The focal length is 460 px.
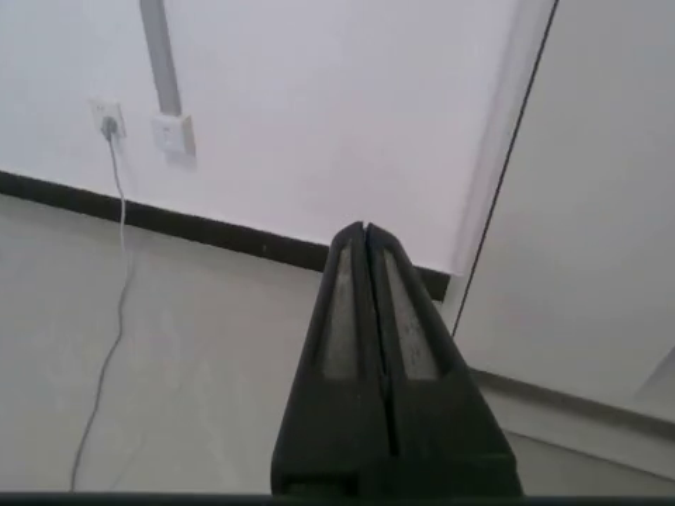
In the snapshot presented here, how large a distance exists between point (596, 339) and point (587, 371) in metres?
0.070

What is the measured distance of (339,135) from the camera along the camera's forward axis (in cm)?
85.8

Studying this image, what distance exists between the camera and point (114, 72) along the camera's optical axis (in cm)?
91.0

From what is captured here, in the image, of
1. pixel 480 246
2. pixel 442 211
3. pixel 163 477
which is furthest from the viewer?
pixel 442 211

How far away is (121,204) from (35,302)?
29.2 centimetres

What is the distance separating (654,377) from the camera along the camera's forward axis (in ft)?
2.307

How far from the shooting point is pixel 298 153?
90.3 centimetres

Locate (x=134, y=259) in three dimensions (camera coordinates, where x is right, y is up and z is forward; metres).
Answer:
(-0.473, -0.014, 1.055)

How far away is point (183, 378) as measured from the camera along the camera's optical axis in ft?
2.790

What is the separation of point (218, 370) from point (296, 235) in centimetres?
33.4

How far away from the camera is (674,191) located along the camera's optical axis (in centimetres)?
47.5

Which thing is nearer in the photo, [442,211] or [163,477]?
[163,477]

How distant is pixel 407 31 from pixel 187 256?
669 millimetres

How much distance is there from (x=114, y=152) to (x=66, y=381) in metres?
0.505

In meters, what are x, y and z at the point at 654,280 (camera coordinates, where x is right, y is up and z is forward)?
(0.372, -0.032, 0.545)

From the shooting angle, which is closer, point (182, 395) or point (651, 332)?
point (651, 332)

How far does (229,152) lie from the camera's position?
945mm

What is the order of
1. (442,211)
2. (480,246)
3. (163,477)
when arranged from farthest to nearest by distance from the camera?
(442,211) → (163,477) → (480,246)

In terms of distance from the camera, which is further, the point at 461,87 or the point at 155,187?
the point at 155,187

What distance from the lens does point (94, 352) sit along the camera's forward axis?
35.08 inches

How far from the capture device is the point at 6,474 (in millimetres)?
728

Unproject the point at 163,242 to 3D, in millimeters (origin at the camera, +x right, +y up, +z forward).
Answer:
(-416, 26, 1090)

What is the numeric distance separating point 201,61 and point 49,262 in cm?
59.9
